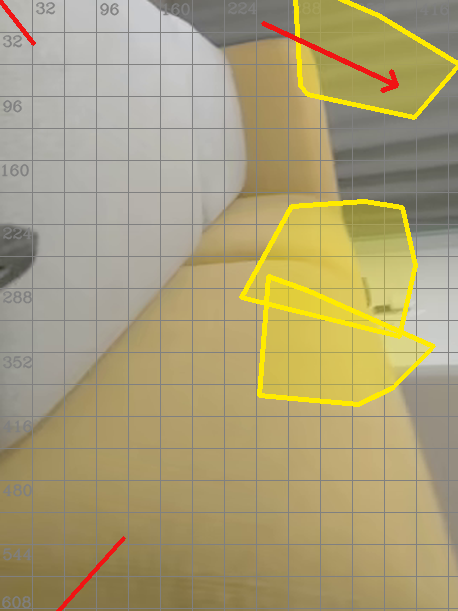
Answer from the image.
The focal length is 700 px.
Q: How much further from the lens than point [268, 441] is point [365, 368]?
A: 0.276 metres.
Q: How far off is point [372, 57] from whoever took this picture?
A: 3.474 metres.
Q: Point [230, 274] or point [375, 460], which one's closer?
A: Point [375, 460].
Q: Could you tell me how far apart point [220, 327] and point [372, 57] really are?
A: 2.768 metres.
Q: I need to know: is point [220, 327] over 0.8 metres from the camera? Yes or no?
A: Yes.
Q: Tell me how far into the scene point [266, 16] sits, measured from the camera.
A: 3.458 metres.
